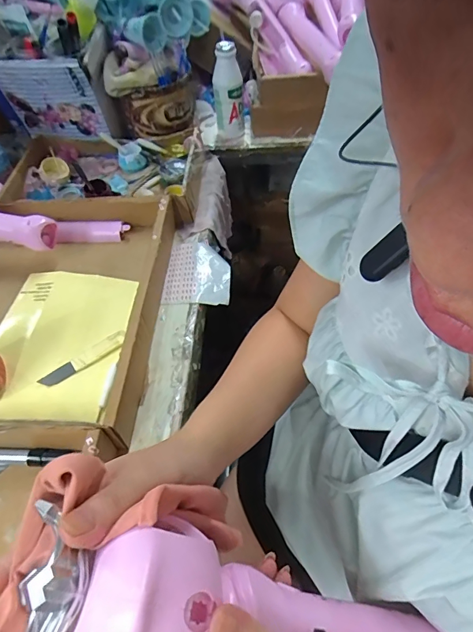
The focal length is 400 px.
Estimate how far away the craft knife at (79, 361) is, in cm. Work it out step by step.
Edge pixels: (44, 386), (124, 335)
True span parallel to the image plane ~ 11.0 cm
Span in pixels = sqrt((124 - 44)**2 + (386 - 335)**2) = 95 px
Distance from the camera = focal length * true span / span in pixels = 400 * 11.0 / 95 = 46.3 cm
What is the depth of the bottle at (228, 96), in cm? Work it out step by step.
Edge pixels: (226, 40), (229, 140)
True span parallel to the image plane ~ 17.3 cm
Span in pixels = sqrt((229 - 226)**2 + (140 - 40)**2) = 100 px
Distance from the camera = focal length * true span / span in pixels = 400 * 17.3 / 100 = 69.2 cm
